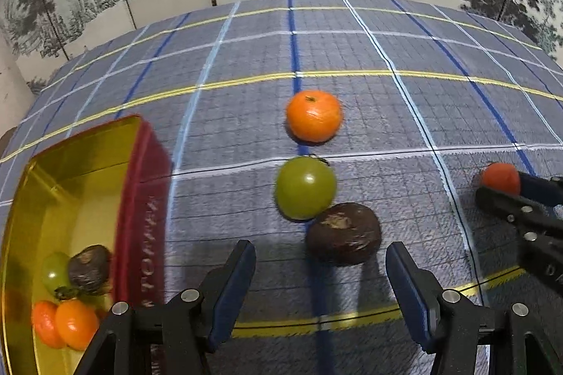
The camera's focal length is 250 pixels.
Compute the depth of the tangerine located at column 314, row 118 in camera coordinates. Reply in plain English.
16.8 cm, roughly.

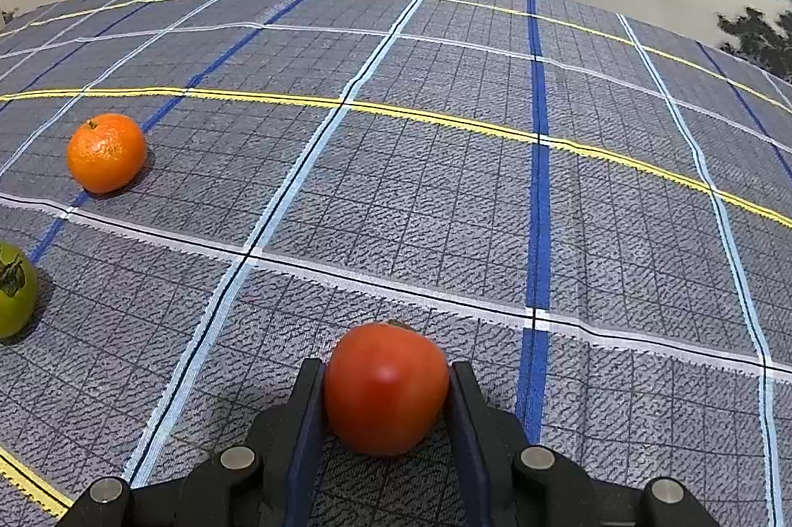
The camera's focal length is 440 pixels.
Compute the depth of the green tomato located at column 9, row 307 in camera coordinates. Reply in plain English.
11.8 cm, roughly.

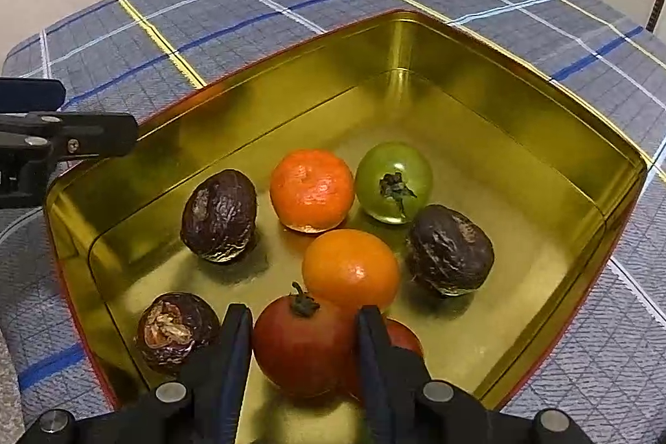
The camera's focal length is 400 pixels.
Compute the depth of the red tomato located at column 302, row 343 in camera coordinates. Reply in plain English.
9.9 cm, roughly.

